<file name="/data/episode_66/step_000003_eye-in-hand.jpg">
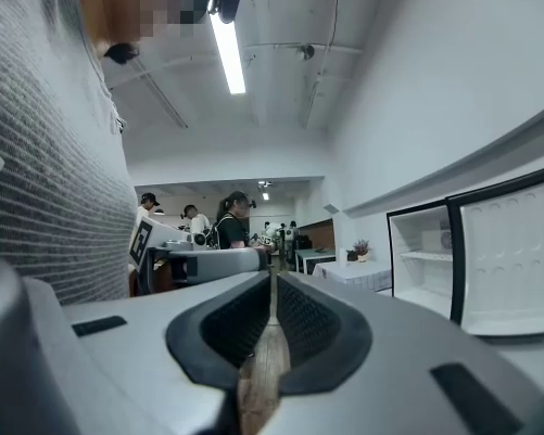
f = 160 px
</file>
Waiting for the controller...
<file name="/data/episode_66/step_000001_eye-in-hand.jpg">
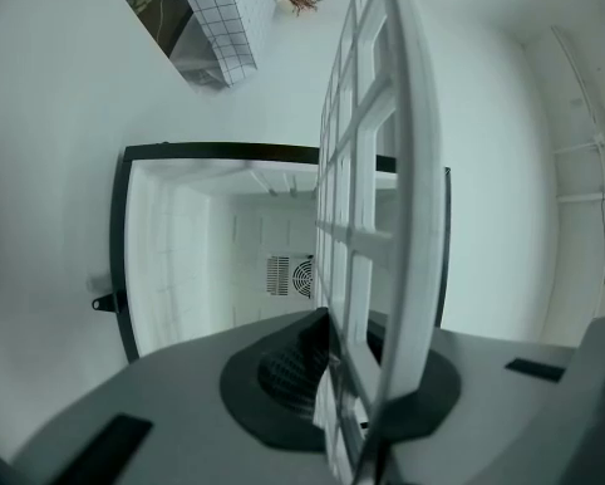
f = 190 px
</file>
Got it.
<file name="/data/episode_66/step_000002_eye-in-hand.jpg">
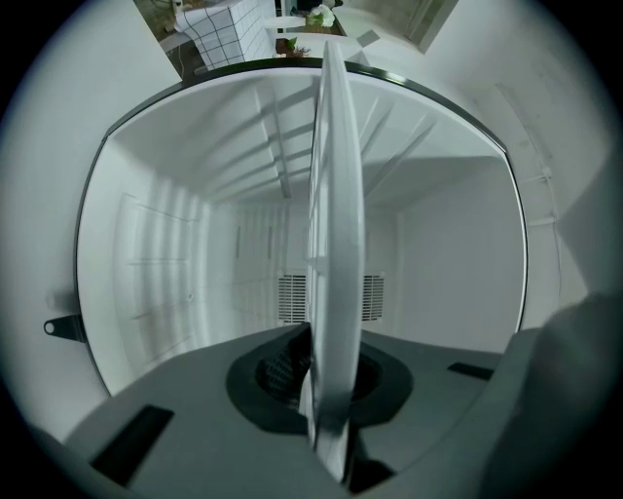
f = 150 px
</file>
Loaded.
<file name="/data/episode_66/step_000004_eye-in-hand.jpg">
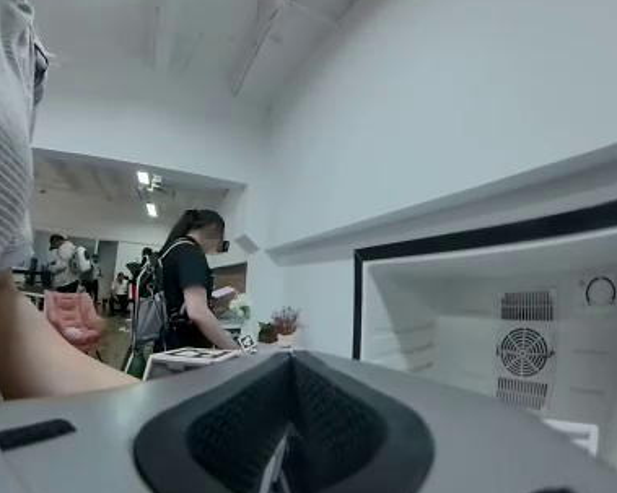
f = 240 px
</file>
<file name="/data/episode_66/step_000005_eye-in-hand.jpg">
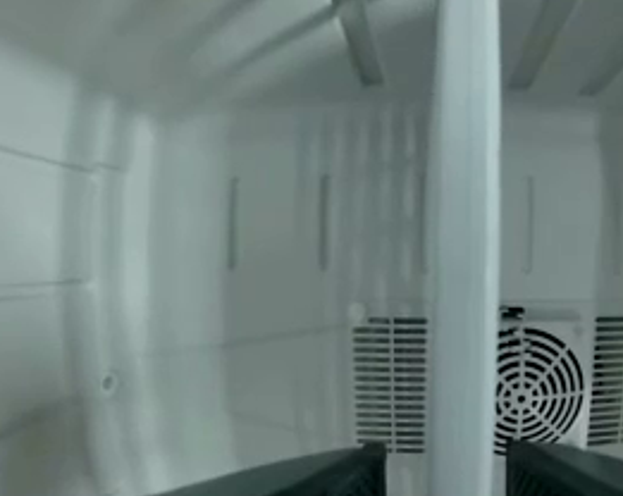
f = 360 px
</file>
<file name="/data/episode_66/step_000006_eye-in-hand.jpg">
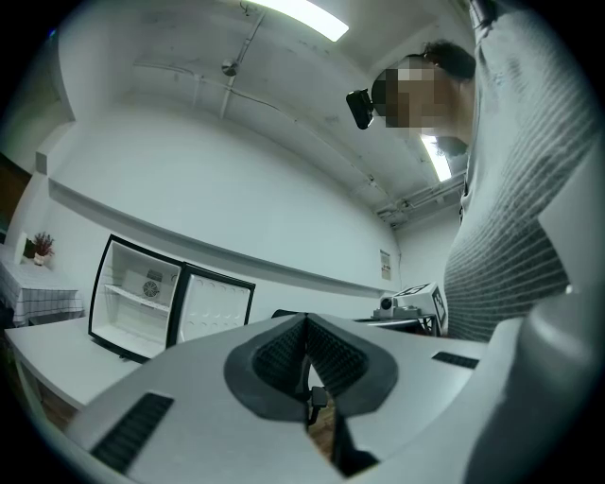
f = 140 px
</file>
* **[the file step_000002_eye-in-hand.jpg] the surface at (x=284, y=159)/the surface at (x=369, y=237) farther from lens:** the surface at (x=369, y=237)
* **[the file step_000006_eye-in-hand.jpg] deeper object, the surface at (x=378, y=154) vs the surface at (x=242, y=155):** the surface at (x=378, y=154)
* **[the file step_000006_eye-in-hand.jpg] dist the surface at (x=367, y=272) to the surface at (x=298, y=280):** 1.20 m
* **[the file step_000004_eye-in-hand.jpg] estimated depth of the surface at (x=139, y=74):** 1.70 m
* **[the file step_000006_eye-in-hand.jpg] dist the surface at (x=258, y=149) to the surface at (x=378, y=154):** 1.74 m
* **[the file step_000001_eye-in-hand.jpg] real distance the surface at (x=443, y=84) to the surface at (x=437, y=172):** 1.23 m
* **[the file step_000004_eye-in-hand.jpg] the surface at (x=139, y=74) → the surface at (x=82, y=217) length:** 3.39 m
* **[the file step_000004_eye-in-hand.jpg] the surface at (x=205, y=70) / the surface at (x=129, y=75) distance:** 0.76 m
